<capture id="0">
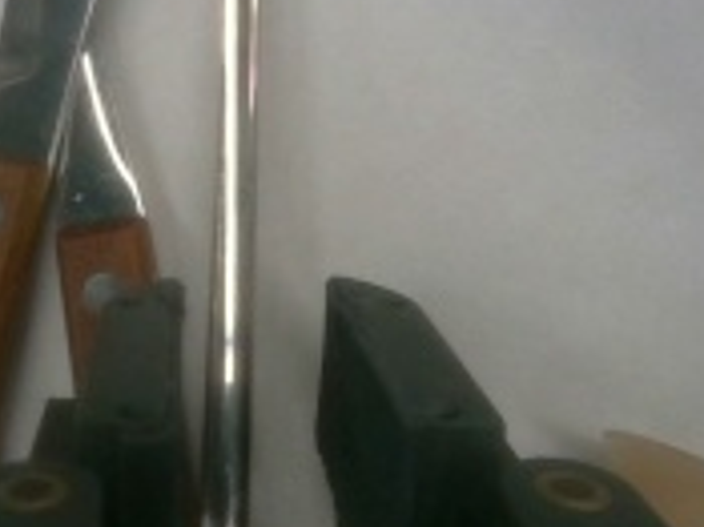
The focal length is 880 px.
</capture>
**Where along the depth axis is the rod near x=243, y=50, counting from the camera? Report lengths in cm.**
13.0 centimetres.

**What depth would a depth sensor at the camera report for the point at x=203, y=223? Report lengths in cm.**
12.6 centimetres.

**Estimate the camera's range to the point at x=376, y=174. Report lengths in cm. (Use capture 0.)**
12.8 centimetres.

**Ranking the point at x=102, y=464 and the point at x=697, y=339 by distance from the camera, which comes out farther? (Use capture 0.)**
The point at x=697, y=339.

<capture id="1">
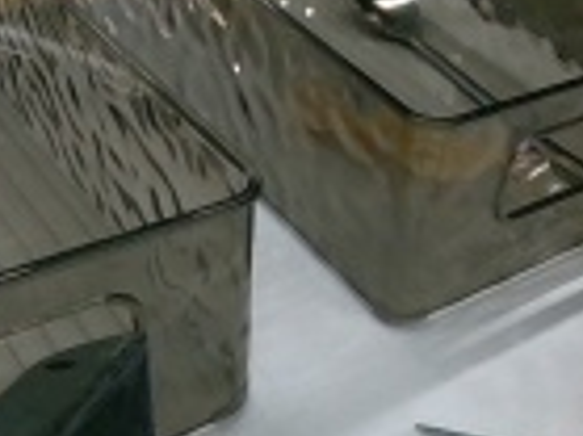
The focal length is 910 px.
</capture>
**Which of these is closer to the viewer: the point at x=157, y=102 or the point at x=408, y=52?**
The point at x=157, y=102.

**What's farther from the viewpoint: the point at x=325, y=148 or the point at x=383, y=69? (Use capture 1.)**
The point at x=383, y=69.

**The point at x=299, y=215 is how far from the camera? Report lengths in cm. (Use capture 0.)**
12.7 centimetres.

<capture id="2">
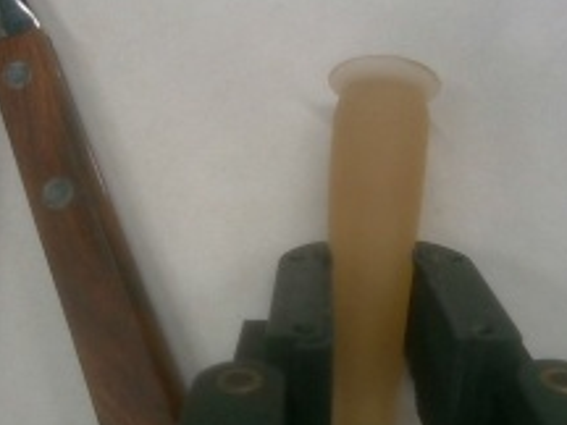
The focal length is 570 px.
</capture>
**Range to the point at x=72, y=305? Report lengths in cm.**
10.8 centimetres.

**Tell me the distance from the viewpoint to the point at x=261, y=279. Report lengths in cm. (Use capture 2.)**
11.4 centimetres.

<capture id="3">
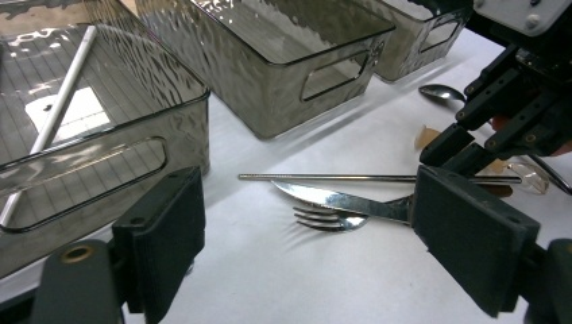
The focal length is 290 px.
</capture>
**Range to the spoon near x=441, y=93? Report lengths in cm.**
34.0 centimetres.

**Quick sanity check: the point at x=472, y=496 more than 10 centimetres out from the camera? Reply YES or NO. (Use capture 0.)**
NO.

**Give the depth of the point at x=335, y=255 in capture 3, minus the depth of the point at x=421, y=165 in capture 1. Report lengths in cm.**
-4.9 centimetres.

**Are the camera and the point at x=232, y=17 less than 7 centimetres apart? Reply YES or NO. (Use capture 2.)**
NO.

